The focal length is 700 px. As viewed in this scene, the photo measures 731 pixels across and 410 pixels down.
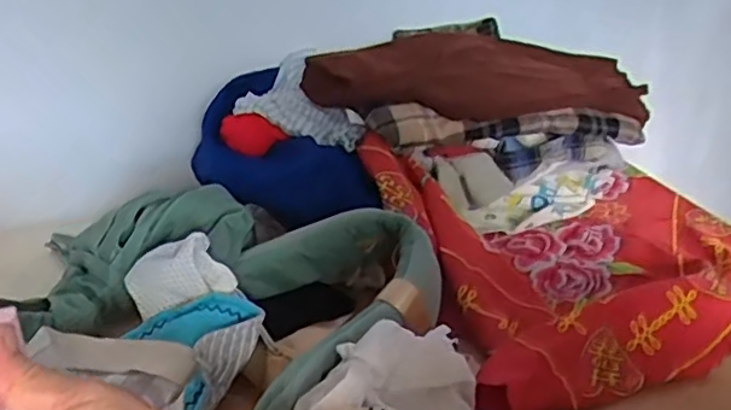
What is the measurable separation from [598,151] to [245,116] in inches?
16.07

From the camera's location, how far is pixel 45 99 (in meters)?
0.833

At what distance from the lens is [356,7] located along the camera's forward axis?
1082mm

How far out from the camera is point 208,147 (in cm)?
74.8

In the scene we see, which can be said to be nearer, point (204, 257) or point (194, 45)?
point (204, 257)

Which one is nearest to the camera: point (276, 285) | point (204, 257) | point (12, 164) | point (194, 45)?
point (204, 257)

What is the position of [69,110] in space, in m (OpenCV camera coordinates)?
(-0.358, -0.115, 0.845)

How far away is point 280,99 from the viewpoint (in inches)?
31.87

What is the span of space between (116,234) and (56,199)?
302 millimetres

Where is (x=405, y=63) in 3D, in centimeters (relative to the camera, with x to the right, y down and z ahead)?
(4.6, -16.0, 79.0)

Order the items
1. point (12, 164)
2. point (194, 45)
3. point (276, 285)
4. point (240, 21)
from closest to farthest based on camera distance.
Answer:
point (276, 285)
point (12, 164)
point (240, 21)
point (194, 45)

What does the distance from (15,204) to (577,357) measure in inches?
27.77

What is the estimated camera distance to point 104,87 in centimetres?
83.8

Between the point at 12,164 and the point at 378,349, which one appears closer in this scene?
the point at 378,349

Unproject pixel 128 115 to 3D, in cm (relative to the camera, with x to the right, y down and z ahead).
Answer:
(-29.3, -11.1, 86.2)

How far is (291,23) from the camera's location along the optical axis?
1244mm

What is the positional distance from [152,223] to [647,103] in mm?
599

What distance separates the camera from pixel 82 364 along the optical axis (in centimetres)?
55.2

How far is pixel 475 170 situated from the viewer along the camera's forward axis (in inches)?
30.19

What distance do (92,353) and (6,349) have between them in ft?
0.861

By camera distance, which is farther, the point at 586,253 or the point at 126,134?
the point at 126,134

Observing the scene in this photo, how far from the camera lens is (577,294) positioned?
2.193 ft

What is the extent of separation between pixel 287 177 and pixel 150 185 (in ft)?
0.932
